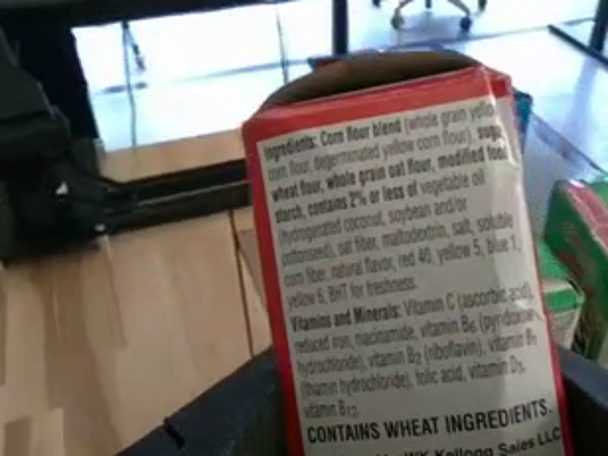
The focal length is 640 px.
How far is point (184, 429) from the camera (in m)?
0.074
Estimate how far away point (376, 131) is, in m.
0.086
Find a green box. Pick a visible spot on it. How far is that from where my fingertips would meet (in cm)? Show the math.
Where the fingertips would meet: pixel (422, 368), depth ≈ 10.9 cm
Green box: pixel (569, 297), depth ≈ 23.8 cm
Forward = object depth - fingertip depth = 23.8 - 10.9 = 12.9 cm
Right of the fingertips ≈ 6.7 cm
Down from the fingertips ≈ -0.4 cm
Total distance = √(forward² + right² + down²) = √(12.9² + 6.7² + (-0.4)²) = 14.5 cm
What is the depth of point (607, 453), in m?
0.077
